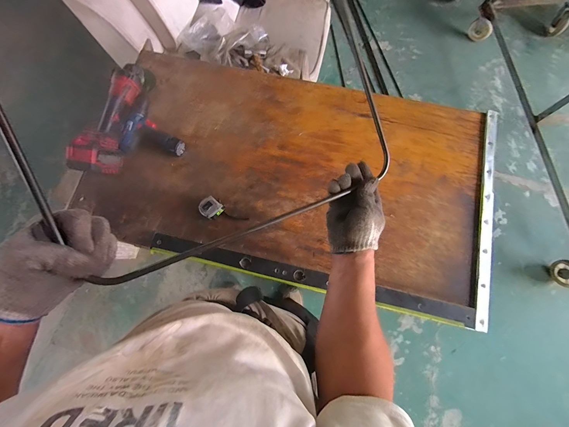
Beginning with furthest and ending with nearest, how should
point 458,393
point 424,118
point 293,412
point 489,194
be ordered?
1. point 458,393
2. point 424,118
3. point 489,194
4. point 293,412

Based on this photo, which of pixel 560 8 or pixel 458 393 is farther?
pixel 560 8

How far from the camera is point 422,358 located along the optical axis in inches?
50.96

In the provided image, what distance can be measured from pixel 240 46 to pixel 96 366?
1.199 meters

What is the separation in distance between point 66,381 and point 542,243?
2.110 m

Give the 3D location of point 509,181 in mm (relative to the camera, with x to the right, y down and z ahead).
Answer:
(1426, -205, 1578)

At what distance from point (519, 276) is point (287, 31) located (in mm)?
1987

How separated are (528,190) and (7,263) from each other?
2261mm

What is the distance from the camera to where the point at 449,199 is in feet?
2.369

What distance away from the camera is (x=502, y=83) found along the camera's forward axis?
1683 mm

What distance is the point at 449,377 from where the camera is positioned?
1.374m

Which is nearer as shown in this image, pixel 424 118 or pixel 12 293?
pixel 12 293

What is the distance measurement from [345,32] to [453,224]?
70.63 inches

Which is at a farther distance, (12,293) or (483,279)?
(483,279)

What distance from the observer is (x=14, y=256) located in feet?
0.859

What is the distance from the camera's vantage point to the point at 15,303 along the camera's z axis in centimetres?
27.5

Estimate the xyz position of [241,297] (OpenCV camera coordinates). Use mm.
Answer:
(-74, 145, 429)

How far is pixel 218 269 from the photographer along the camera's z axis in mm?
1404

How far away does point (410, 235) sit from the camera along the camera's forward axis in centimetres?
69.7

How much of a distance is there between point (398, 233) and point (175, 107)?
0.785 metres

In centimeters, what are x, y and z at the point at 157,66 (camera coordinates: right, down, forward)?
(-43.1, -49.7, 84.0)

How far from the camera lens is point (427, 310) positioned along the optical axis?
0.635 m

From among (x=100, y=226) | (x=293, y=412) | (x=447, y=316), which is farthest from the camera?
(x=447, y=316)
